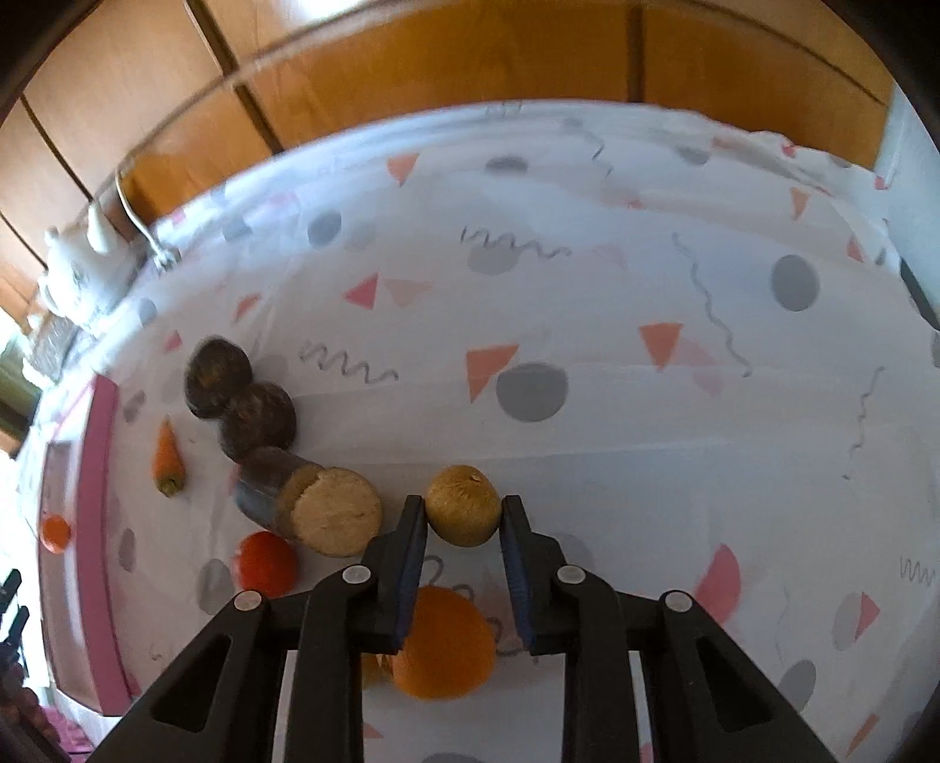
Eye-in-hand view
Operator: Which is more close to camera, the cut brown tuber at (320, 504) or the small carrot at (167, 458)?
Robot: The cut brown tuber.
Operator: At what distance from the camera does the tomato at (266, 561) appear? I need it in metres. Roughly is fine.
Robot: ~0.12 m.
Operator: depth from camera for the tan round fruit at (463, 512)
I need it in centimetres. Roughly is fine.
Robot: ~11 cm.
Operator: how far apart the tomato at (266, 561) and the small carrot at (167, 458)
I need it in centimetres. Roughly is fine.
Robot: ~11 cm.
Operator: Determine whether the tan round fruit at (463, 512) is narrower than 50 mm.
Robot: Yep.
